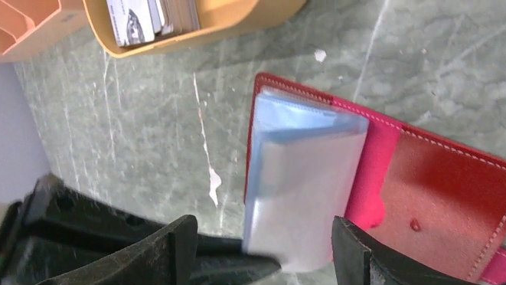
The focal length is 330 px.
Question: Regarding the picture, is the orange tray at (231, 22) down or up from the card holder at (441, 194)?
(1) up
(2) down
Answer: (1)

Question: To reach the card holder at (441, 194), does the orange tray at (231, 22) need to go left or right, judging by the image?
(1) left
(2) right
Answer: (2)

Question: Does a forward move of 30 millimetres leave the gripper's fingertips short of the orange tray at (231, 22)?
(1) Yes
(2) No
Answer: (1)

